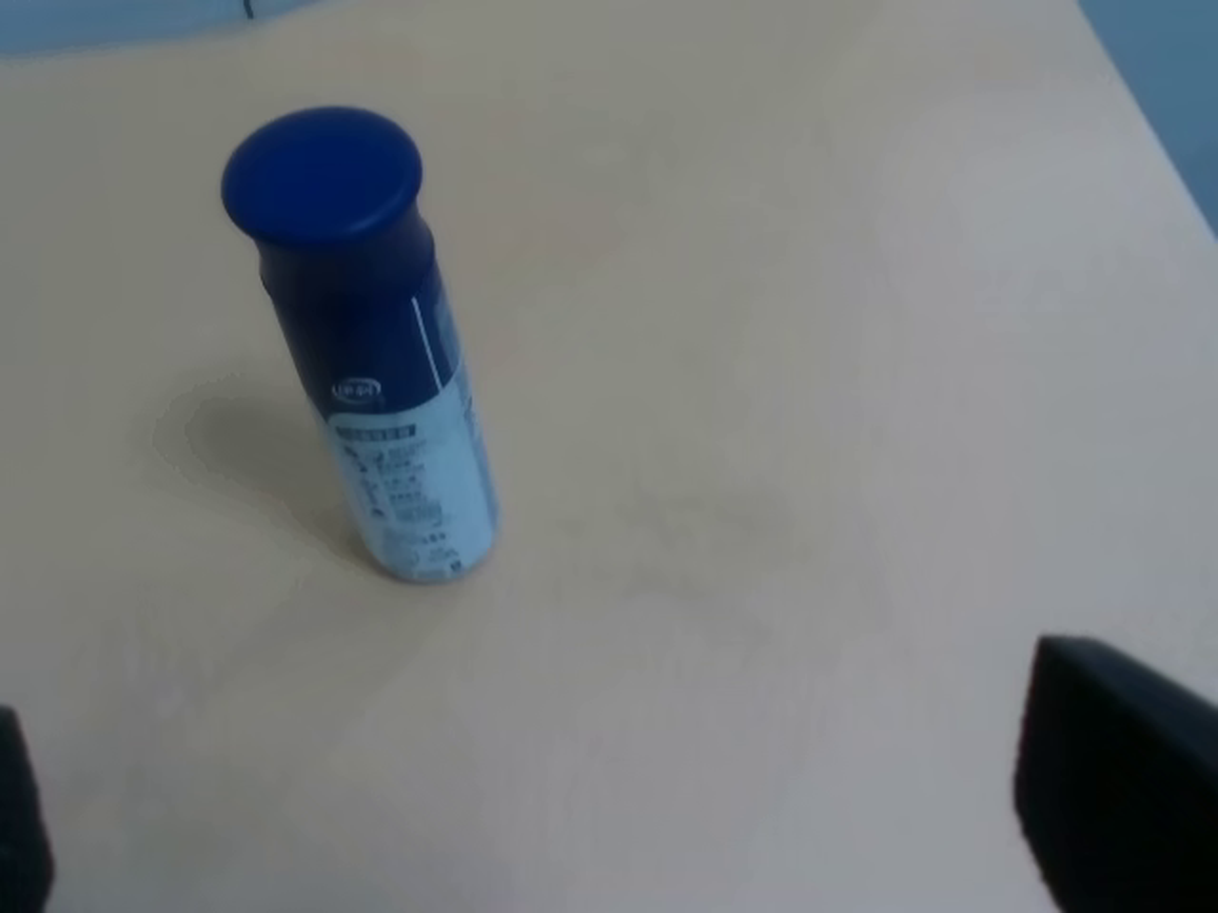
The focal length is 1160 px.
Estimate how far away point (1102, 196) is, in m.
0.53
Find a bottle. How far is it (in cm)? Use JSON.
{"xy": [324, 185], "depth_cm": 28.0}
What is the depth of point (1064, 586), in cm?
41.8
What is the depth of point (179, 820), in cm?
37.8
